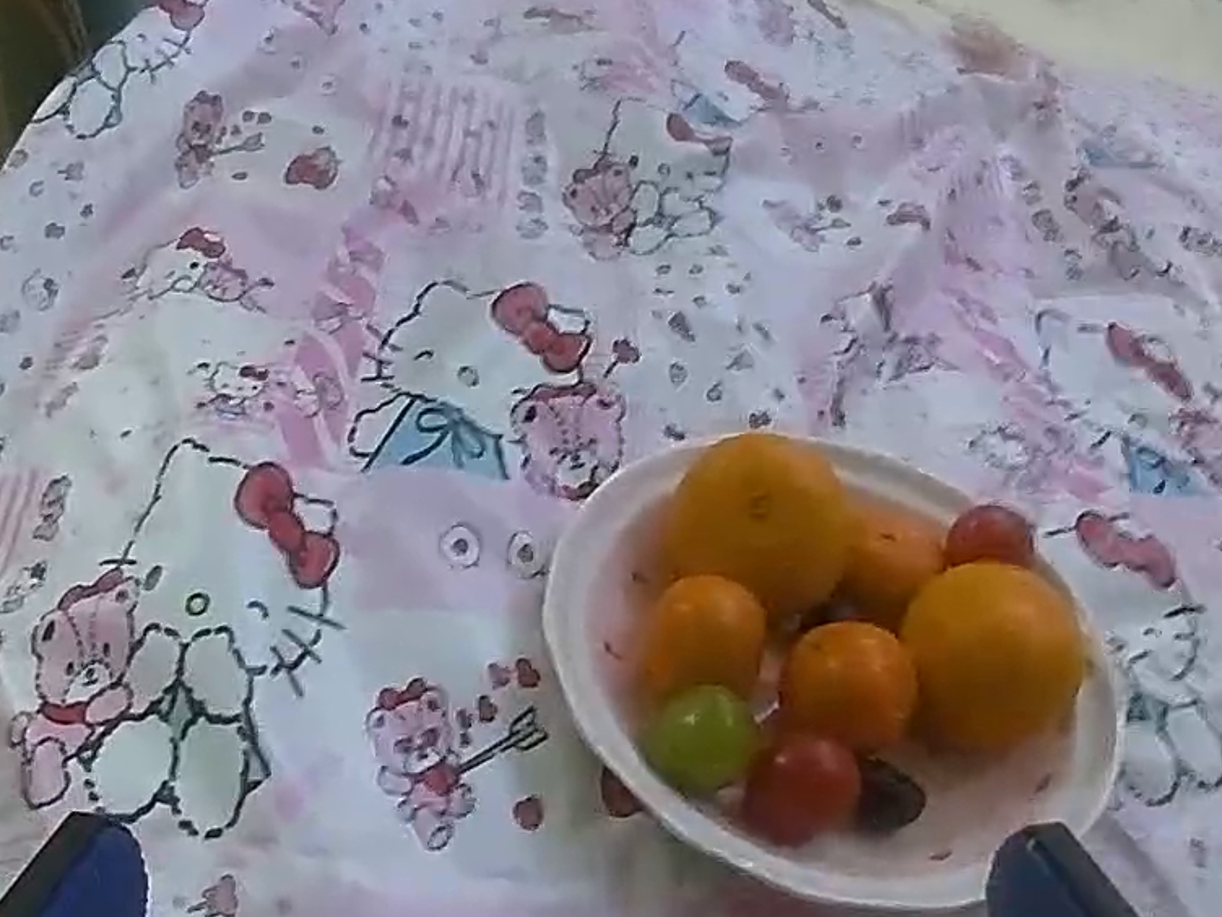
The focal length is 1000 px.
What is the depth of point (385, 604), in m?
0.31
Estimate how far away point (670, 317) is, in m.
0.42
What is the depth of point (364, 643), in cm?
30.0
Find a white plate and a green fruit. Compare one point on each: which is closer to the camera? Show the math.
White plate: at (606, 573), depth ≈ 33.1 cm
Green fruit: at (697, 742), depth ≈ 27.0 cm
Comparison: 27.0 < 33.1
Answer: green fruit
